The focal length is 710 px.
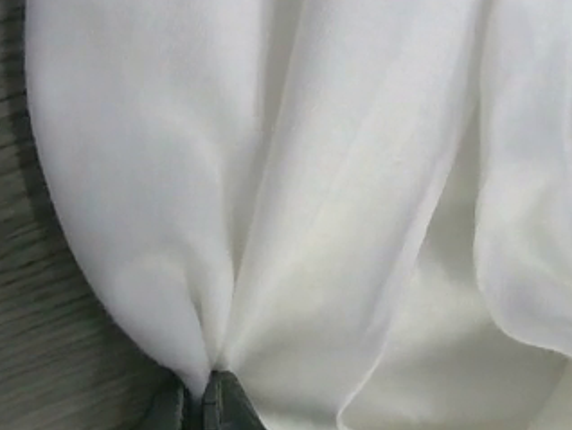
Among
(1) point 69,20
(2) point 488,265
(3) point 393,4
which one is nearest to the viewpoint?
(1) point 69,20

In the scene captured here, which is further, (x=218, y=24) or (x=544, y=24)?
(x=544, y=24)

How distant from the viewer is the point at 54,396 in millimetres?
144

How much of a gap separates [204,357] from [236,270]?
18mm

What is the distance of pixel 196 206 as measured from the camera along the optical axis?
131 mm

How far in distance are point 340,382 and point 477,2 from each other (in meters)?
0.081

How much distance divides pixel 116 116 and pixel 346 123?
0.143 ft

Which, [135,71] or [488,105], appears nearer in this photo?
[135,71]

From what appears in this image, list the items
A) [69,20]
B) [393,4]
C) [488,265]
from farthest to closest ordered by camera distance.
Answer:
[488,265]
[393,4]
[69,20]

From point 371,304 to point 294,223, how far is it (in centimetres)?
2.8

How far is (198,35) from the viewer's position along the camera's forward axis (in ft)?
0.398

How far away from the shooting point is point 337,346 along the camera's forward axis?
0.153 metres

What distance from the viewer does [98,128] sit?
0.392 ft

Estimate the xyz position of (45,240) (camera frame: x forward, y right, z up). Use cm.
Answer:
(12.8, -4.5, -0.5)

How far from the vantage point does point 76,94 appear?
0.381ft

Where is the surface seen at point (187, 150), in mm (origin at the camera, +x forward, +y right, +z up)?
(128, -18, 11)

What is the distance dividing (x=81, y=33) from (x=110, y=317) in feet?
0.188

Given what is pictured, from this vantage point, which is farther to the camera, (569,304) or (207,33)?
(569,304)

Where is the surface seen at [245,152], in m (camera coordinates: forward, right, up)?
(0.133, -0.008, 0.011)

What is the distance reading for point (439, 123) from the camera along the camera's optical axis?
5.76 inches

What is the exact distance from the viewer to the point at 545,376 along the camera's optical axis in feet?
0.608

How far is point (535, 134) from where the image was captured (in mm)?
157
